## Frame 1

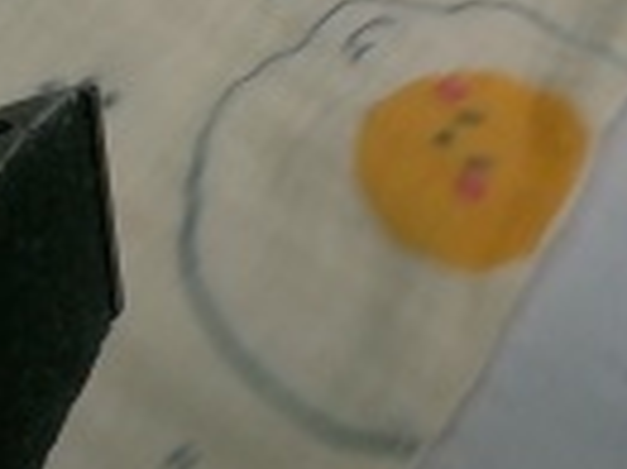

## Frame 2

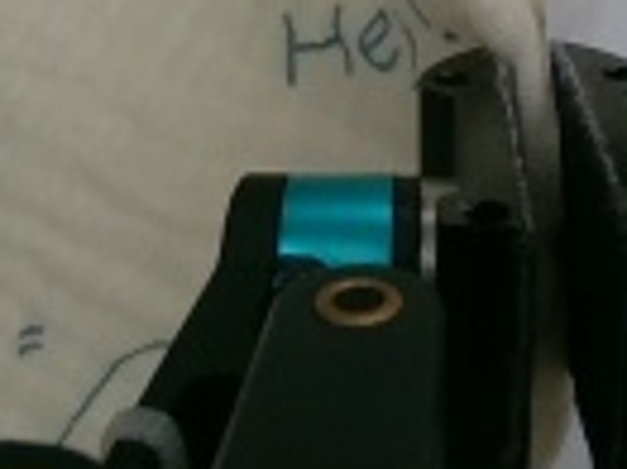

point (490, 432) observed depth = 0.083 m
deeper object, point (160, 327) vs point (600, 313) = point (160, 327)
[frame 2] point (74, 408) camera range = 0.137 m
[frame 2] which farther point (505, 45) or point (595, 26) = point (595, 26)
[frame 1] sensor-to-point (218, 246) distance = 0.157 m
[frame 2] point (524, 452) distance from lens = 0.084 m
